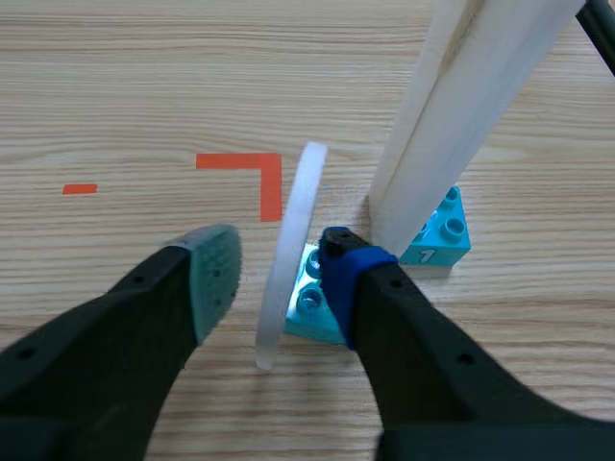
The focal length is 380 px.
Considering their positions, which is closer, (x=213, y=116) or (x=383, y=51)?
(x=213, y=116)

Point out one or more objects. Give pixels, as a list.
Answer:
- thin white ring (288,250)

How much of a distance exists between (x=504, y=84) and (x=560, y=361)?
0.143 meters

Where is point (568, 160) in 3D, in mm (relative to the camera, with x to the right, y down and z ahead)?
(158, -42, 230)

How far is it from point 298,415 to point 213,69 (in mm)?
199

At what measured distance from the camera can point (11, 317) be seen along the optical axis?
151 mm

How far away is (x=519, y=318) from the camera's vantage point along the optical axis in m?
0.177

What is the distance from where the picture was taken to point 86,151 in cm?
19.3

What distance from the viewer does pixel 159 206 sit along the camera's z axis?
0.183 m

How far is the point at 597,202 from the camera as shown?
21.7cm

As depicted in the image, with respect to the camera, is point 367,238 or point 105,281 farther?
point 367,238

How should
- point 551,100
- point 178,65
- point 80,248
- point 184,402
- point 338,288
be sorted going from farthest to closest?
point 551,100, point 178,65, point 80,248, point 184,402, point 338,288

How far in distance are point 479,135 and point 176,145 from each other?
15.7 centimetres

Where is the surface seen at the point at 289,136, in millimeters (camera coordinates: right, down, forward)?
(-13, -52, 213)

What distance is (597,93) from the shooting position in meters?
0.264

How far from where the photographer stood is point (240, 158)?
0.202 m

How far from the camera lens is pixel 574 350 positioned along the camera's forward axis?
0.173 m

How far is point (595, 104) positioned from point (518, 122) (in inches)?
2.70
